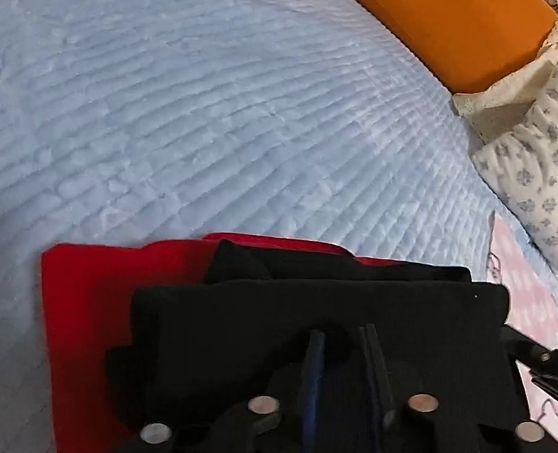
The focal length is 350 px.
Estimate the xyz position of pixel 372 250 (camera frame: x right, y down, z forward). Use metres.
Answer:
(0.090, 0.023, 0.328)

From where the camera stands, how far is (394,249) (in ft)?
1.140

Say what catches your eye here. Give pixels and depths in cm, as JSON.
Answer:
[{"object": "folded black garment", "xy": [321, 307], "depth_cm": 13.9}, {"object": "light blue quilt", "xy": [161, 114], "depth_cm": 26.5}, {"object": "red garment", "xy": [83, 313], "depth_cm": 15.3}]

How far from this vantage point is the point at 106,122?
232mm

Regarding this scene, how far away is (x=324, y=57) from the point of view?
456mm

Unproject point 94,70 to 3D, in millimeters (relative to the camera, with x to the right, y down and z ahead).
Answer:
(-158, -130, 242)

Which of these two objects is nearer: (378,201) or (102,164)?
(102,164)

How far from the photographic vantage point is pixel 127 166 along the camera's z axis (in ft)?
0.758

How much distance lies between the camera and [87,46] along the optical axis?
24.5cm

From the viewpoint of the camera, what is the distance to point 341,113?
40.8 cm

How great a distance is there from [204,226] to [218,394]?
0.151m

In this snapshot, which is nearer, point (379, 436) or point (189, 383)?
point (379, 436)

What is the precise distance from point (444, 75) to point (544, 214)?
40.2cm

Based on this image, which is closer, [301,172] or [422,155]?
[301,172]

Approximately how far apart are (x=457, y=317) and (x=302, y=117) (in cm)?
26.7

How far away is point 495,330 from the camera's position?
0.565 ft

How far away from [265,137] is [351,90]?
20.1 centimetres

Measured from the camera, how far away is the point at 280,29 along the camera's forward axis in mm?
423
